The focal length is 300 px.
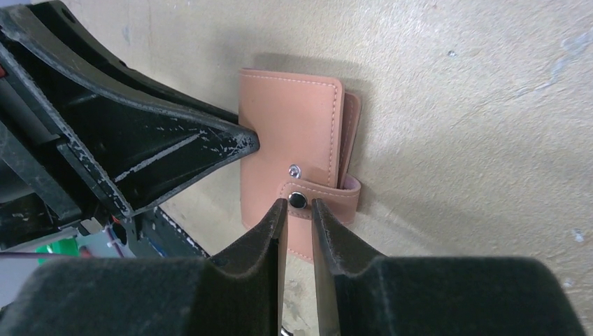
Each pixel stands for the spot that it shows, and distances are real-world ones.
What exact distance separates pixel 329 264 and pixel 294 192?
9.8 centimetres

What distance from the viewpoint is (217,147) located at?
0.570 ft

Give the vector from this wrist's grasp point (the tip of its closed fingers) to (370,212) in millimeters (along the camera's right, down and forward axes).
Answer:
(38, 6, 11)

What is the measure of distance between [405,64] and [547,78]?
0.050m

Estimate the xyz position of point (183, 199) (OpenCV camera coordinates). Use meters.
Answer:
(-0.120, 0.027, 0.307)

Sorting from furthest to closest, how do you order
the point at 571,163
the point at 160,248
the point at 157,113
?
the point at 160,248 → the point at 157,113 → the point at 571,163

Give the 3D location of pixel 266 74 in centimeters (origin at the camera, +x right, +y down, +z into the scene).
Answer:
(-1.9, -5.1, 15.8)

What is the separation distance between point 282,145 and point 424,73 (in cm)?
8.1

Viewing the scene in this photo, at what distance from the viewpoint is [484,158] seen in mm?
118

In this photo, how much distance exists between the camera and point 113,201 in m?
0.152

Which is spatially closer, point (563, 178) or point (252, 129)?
point (563, 178)

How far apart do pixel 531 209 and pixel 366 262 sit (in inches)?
3.17

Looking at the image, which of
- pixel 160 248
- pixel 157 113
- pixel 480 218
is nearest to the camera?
pixel 480 218

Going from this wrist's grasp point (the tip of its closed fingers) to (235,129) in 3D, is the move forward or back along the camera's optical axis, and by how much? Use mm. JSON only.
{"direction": "forward", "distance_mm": 23}

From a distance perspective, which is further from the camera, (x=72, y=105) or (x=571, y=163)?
(x=72, y=105)

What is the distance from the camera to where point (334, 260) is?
0.241ft

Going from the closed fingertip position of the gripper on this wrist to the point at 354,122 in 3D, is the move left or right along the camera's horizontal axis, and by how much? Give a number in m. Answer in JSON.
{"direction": "right", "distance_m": 0.027}

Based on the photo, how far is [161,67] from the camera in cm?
26.2

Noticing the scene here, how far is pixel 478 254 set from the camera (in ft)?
0.425

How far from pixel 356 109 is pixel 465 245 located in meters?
0.078

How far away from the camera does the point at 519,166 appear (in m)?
0.111

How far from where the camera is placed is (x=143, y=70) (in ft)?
0.932

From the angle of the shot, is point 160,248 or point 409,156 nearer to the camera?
point 409,156

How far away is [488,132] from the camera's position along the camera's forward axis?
115 mm

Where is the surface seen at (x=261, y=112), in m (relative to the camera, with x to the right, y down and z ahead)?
(-0.023, -0.034, 0.171)

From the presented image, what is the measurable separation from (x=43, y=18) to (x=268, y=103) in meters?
0.109

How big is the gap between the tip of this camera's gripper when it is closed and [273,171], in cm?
3.8
